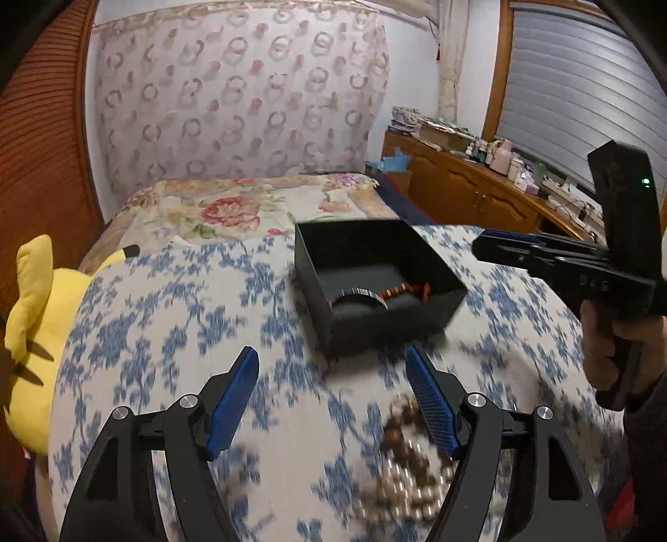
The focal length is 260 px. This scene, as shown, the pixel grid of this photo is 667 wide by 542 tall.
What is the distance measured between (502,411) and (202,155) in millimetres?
2093

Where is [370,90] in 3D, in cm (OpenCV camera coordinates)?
(30.3, -157.5, 164.3)

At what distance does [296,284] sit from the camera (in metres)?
0.27

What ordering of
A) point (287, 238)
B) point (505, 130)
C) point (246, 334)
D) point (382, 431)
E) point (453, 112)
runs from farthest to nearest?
point (453, 112)
point (505, 130)
point (287, 238)
point (246, 334)
point (382, 431)

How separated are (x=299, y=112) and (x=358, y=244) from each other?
1.88 metres

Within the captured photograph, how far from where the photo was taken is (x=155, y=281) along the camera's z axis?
243 millimetres

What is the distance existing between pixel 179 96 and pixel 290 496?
209.6cm

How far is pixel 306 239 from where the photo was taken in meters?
0.26

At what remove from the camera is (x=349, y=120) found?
178.9 cm

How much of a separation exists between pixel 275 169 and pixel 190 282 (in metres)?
1.91

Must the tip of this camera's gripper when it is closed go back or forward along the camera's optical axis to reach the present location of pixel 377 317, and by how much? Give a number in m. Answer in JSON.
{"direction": "forward", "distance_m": 0.048}

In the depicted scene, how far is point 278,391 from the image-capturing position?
0.18 m

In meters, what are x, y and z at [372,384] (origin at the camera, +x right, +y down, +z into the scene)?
(0.031, 0.080, 0.191)

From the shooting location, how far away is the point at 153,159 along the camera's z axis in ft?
4.60

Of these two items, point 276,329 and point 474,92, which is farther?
point 474,92

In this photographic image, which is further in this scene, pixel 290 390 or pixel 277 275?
pixel 277 275

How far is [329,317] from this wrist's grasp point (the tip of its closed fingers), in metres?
0.05

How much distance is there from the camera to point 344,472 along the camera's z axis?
0.446ft

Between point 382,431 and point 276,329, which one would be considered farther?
point 276,329

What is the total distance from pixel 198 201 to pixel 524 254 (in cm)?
120.8

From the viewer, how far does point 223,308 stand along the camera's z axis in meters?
0.23

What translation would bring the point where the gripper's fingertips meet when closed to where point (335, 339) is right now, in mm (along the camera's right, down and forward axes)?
(2, 5, 52)

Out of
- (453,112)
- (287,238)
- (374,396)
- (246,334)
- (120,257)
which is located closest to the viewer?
(374,396)

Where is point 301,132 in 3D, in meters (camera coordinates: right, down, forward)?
(-0.252, -1.189, 1.754)

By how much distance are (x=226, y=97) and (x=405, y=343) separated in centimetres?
197.8

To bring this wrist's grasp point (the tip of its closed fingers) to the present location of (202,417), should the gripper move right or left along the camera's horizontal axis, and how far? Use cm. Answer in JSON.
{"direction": "left", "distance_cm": 4.1}

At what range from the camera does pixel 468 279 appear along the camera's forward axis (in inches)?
12.36
